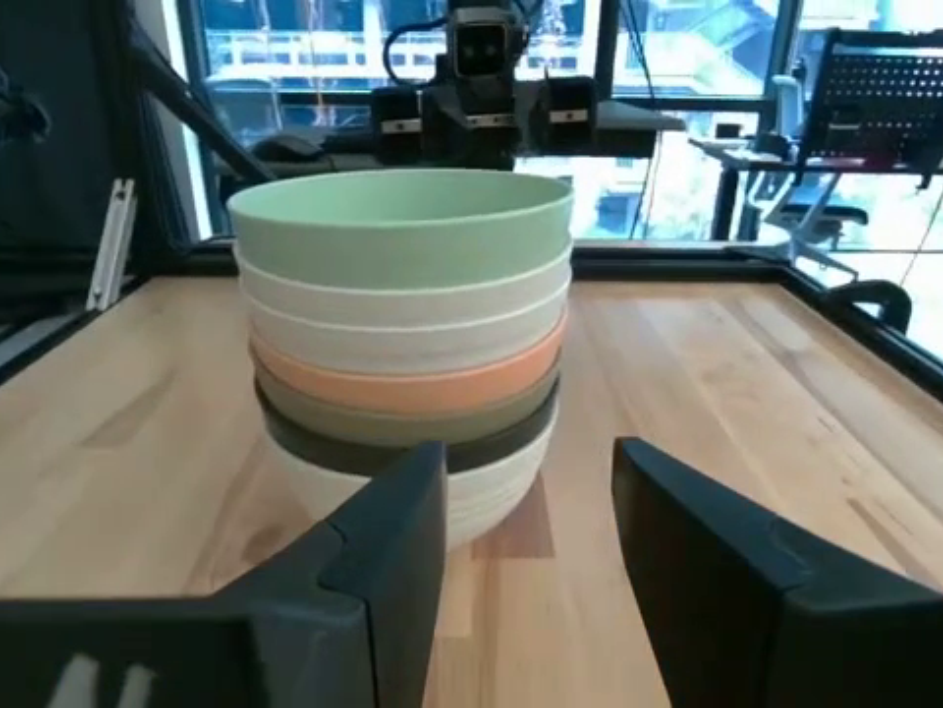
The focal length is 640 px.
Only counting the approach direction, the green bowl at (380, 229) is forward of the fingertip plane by 12.0 cm.
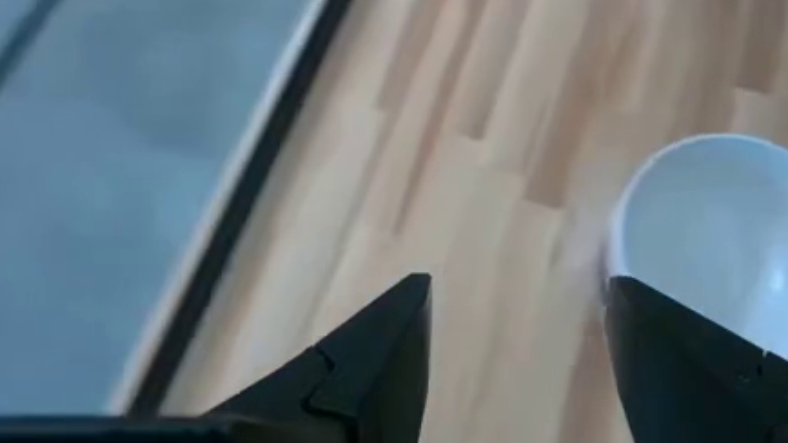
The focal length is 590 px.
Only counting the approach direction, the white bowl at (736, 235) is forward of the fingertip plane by 28.0 cm.
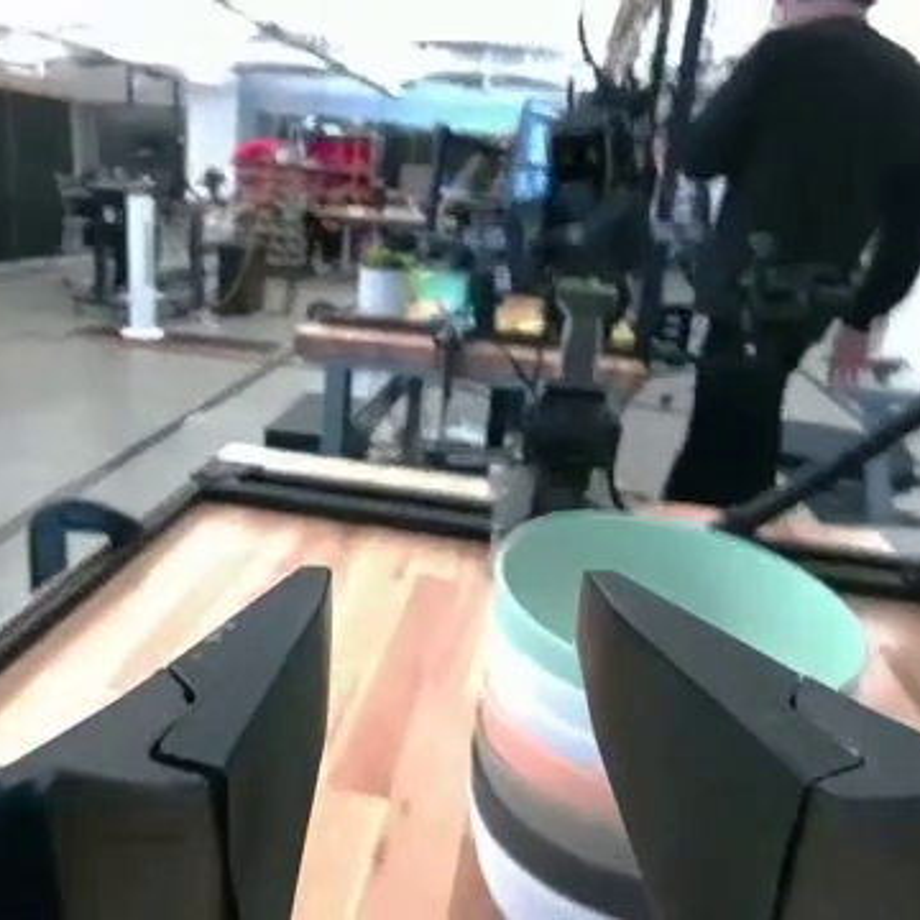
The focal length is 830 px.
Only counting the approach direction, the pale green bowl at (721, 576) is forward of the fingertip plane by 26.0 cm.
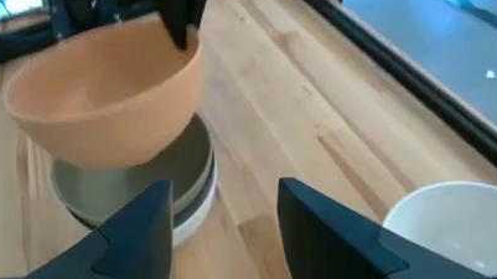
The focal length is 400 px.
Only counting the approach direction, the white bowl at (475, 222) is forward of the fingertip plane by 19.6 cm.
